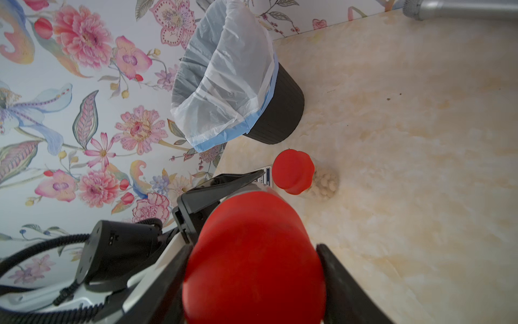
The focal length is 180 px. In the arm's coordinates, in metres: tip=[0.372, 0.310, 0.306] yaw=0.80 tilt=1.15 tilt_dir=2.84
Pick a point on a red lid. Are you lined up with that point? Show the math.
Red lid: at (293, 171)
Going straight down, the gripper lands at: (254, 258)
Error right in the picture ≈ -0.074 m (measured parallel to the ground, though from here the point appears right of the landing spot)
Error up in the picture ≈ 0.119 m
Picture right, in the arm's axes = (cos(yaw), sin(yaw)) = (cos(0.80), sin(0.80)) = (0.697, 0.717)
Picture up, in the arm's axes = (-sin(yaw), cos(yaw)) = (-0.717, 0.697)
Move = error right × picture right + error up × picture up = -0.074 × (0.697, 0.717) + 0.119 × (-0.717, 0.697) = (-0.137, 0.030) m
New position = tip + move = (0.372, 0.310) + (-0.137, 0.030) = (0.235, 0.340) m
Distance to move = √((-0.137)² + 0.030²) = 0.140 m
Lined up (within 0.02 m)? 0.140 ≥ 0.02, so no
